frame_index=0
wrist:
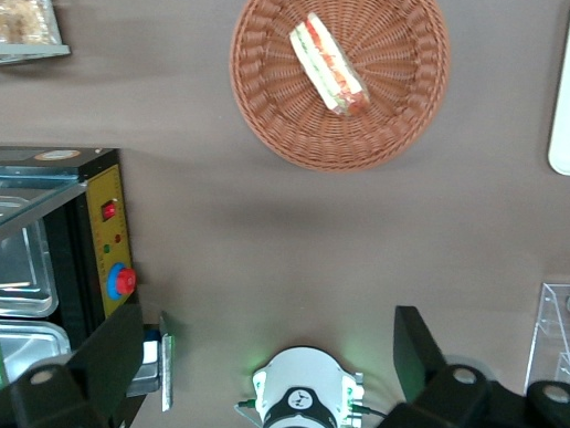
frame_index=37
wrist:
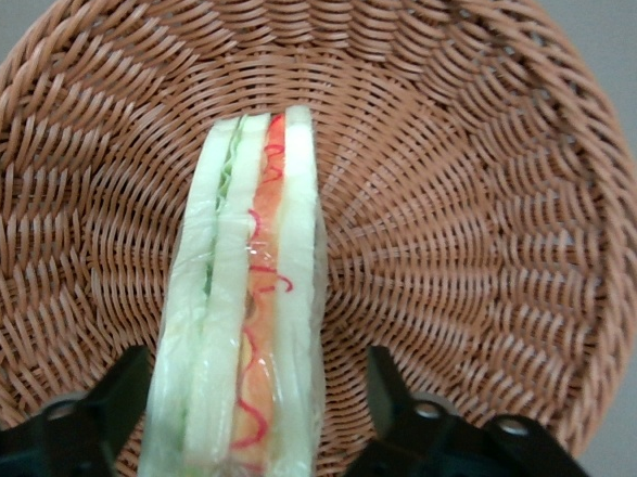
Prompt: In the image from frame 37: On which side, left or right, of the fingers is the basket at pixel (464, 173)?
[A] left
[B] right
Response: B

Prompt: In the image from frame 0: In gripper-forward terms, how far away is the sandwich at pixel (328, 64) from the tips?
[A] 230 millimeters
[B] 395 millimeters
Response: B

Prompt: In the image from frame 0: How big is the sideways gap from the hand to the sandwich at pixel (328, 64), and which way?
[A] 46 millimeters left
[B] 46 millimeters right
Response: B

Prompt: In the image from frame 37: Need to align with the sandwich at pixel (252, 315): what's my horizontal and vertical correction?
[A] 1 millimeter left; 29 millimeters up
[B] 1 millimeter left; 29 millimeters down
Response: A

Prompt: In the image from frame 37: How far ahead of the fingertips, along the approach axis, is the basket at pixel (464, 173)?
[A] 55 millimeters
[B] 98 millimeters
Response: A

